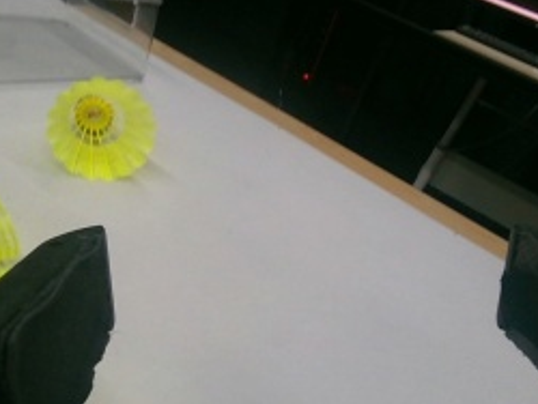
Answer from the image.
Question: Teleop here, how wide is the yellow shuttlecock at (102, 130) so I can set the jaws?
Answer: 6.4 centimetres

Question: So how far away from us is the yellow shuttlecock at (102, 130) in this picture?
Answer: 30.1 centimetres

